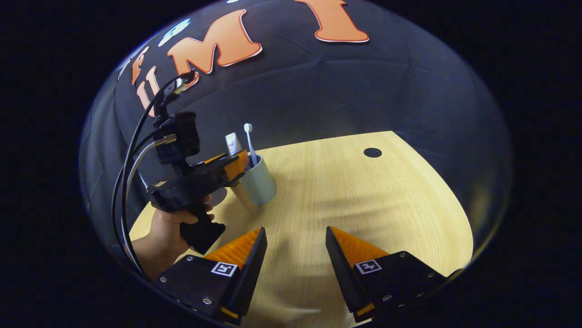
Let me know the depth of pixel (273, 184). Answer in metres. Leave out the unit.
0.323
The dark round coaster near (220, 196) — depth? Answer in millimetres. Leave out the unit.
373
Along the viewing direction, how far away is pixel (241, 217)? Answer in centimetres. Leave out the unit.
28.8
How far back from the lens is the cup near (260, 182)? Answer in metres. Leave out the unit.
0.290
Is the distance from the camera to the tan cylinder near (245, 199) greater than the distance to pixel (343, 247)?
yes
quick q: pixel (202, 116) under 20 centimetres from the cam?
no
